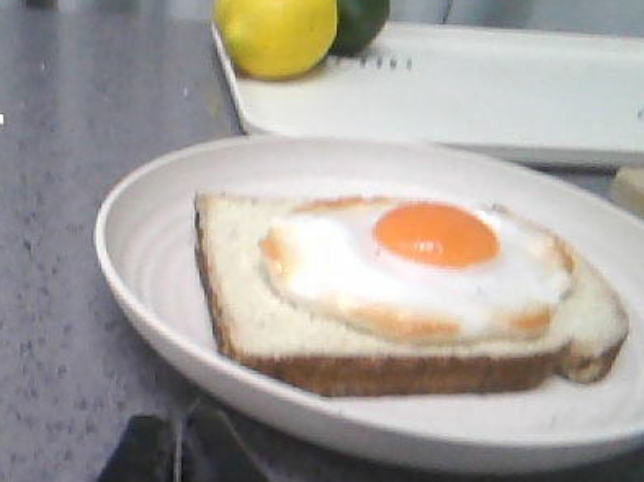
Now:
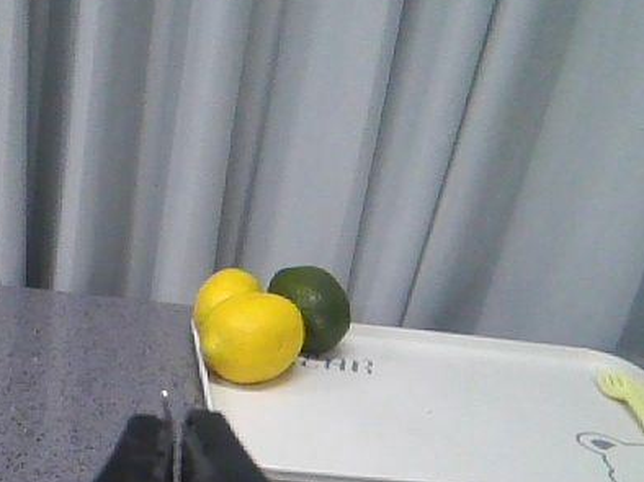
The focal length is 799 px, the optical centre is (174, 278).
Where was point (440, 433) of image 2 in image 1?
[489, 113]
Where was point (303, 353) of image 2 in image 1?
[335, 50]
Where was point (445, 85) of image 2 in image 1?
out of view
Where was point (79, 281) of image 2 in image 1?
[85, 1]
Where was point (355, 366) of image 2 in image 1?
[393, 64]
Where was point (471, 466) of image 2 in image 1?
[524, 138]
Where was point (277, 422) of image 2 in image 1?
[310, 108]
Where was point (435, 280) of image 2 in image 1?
out of view
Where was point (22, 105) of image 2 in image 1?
out of view
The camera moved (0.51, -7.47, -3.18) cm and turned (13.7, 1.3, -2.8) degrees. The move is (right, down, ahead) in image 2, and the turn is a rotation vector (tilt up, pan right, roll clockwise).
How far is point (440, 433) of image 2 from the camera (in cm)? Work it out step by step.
Same point in image 1: (489, 113)
Lens distortion: small
Corrected for the turn = (489, 113) rotated by (-13.7, -1.3, 2.8) degrees = (466, 322)
Parallax in y = 322 − 433 = -111 px
Pixels from centre = 322 − 278 = 44 px
Depth = (focal length × move down − pixels from centre × move ahead) ÷ parallax = (799 × (-7.47) − 44 × (-3.18)) ÷ (-111) = (-5968.53 − (-139.92)) ÷ (-111) = -5828.61 ÷ (-111) = 52.5 cm
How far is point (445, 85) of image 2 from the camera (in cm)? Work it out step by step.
Same point in image 1: out of view, so can't triangulate
Depth ≈ 69.7 cm
